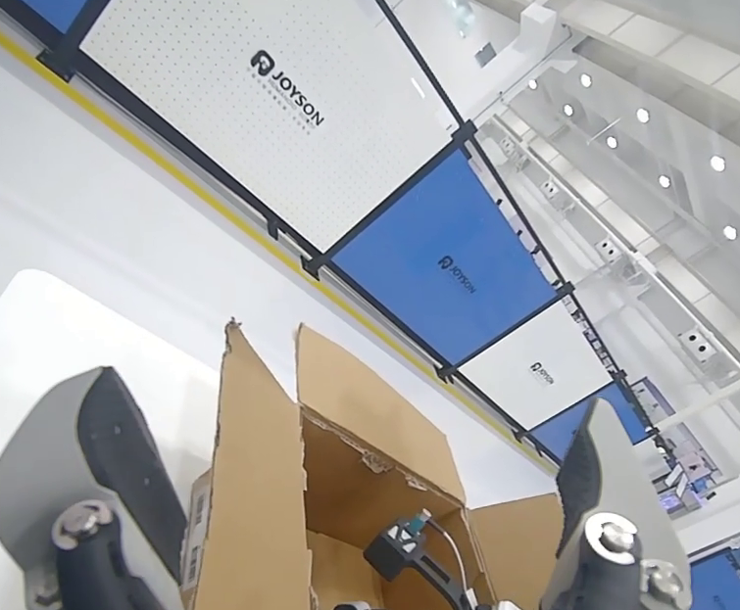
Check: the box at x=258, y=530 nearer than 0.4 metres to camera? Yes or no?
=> yes
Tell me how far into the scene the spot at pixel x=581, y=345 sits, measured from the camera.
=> approx. 3.67 metres
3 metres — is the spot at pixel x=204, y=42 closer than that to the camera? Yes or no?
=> yes
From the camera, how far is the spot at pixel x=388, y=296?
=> approx. 3.03 metres
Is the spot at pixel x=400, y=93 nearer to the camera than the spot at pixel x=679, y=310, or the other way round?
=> the spot at pixel x=400, y=93
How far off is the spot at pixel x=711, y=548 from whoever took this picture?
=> approx. 4.95 metres
